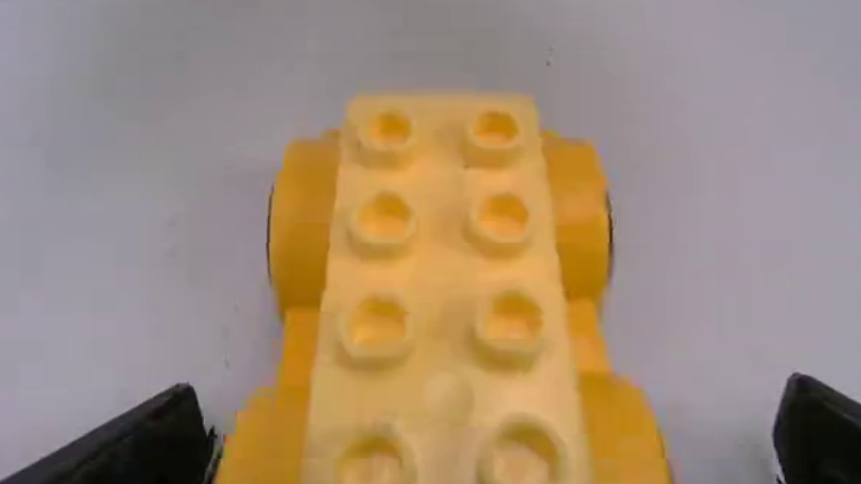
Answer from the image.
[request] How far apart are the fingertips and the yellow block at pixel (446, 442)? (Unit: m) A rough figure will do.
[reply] 0.03
